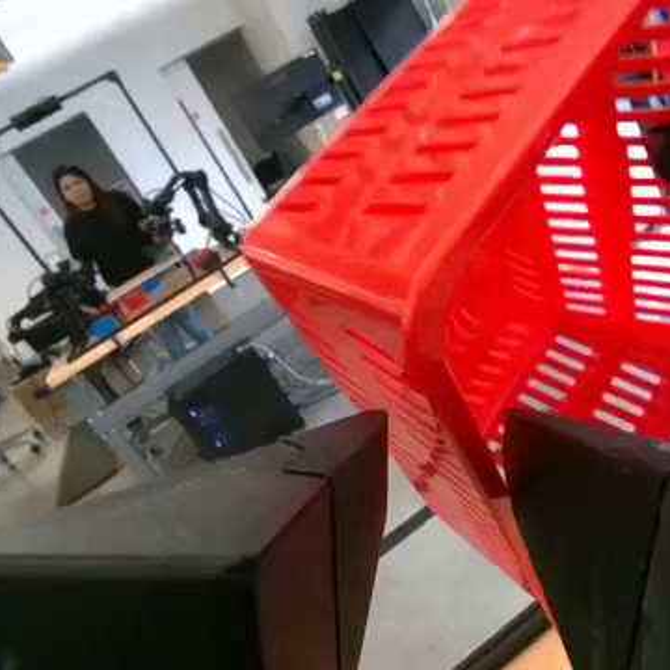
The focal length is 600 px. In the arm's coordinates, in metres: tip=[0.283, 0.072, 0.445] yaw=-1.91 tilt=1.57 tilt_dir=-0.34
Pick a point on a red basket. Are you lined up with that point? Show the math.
Red basket: pixel (488, 267)
Spot straight below the gripper: (439, 444)
Offset right in the picture ≈ 0.028 m
Offset up in the picture ≈ 0.126 m
Picture right, in the arm's axes = (cos(yaw), sin(yaw)) = (cos(-1.91), sin(-1.91)) = (-0.333, -0.943)
Picture up, in the arm's axes = (-sin(yaw), cos(yaw)) = (0.943, -0.333)
Move = offset right × picture right + offset up × picture up = 0.028 × (-0.333, -0.943) + 0.126 × (0.943, -0.333) = (0.109, -0.068) m
New position = tip + move = (0.283, 0.072) + (0.109, -0.068) = (0.392, 0.004) m
Length of the move = √(0.109² + (-0.068)²) = 0.128 m
Lined up (within 0.02 m)? 0.128 ≥ 0.02, so no
